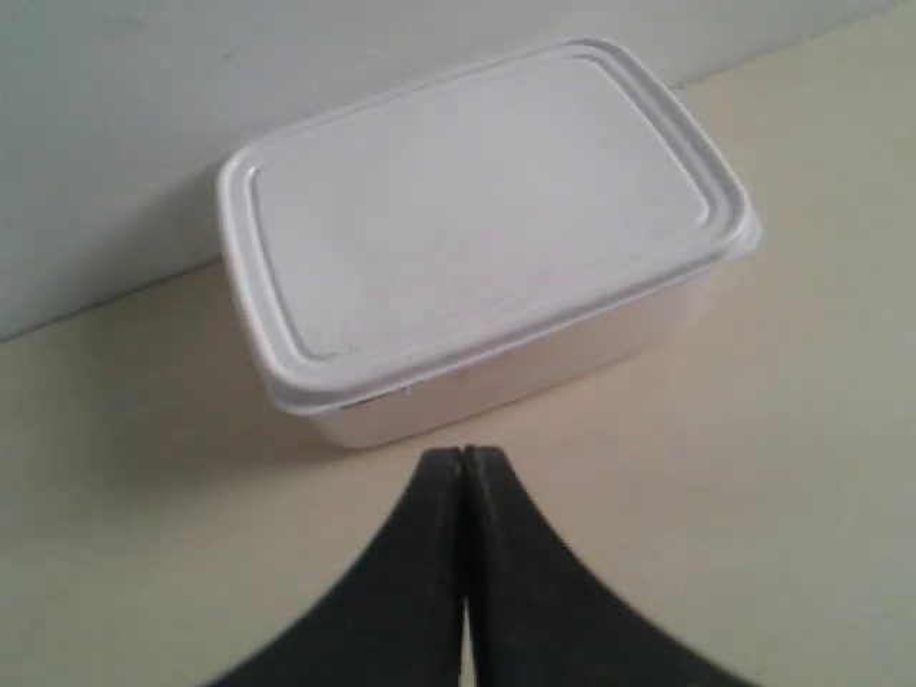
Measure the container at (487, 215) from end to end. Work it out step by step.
Real size ≈ 18.0 cm
Edges: (243, 320), (718, 151)
Size in the image = sqrt((718 - 243)^2 + (320 - 151)^2) = 504 px
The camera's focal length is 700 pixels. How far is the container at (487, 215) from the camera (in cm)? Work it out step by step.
Distance = focal length * real size / size in the image = 700 * 18.0 / 504 = 25.0 cm
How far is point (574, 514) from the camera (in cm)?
25.8
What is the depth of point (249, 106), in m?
0.267
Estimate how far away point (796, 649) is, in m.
0.229
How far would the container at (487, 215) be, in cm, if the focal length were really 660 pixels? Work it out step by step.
Distance = focal length * real size / size in the image = 660 * 18.0 / 504 = 23.6 cm
